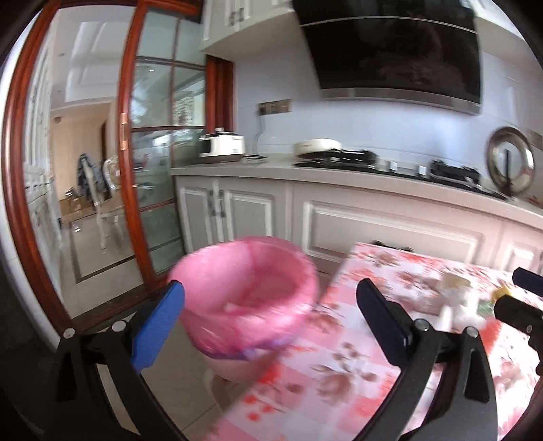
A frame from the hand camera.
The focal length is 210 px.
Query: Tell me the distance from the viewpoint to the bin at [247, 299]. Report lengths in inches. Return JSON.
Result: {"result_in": 18.7}
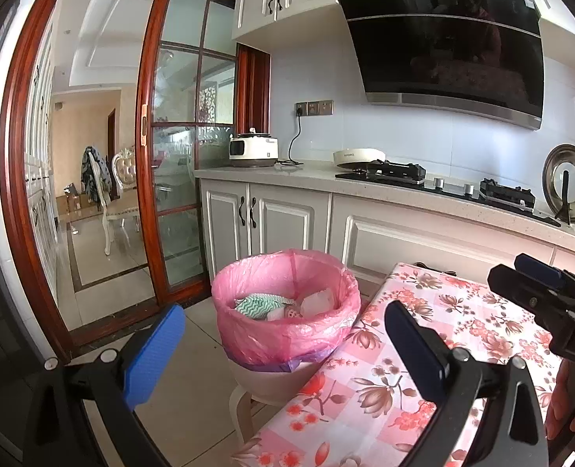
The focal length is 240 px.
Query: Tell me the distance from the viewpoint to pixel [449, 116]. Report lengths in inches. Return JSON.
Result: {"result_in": 34.0}
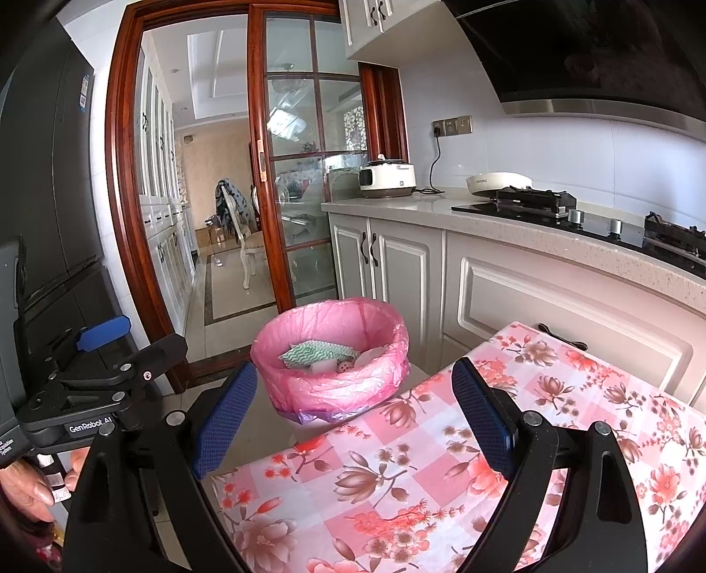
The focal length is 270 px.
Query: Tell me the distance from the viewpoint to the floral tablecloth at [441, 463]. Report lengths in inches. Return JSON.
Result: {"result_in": 10.3}
